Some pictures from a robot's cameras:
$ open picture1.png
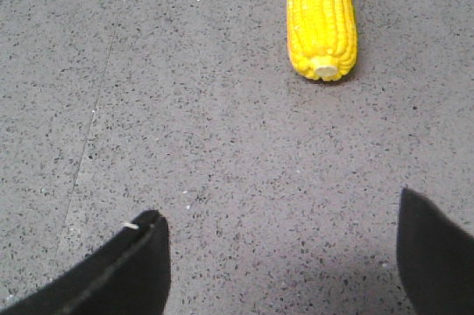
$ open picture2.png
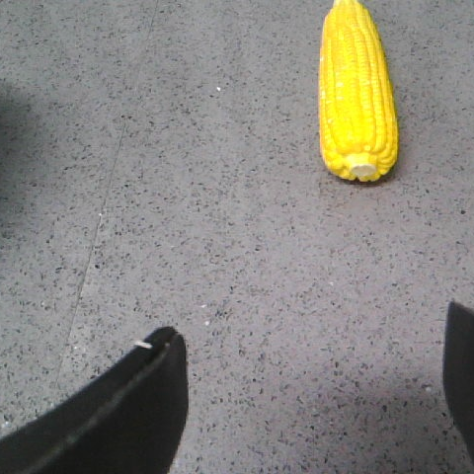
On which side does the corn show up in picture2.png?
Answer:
right
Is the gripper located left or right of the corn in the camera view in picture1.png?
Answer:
left
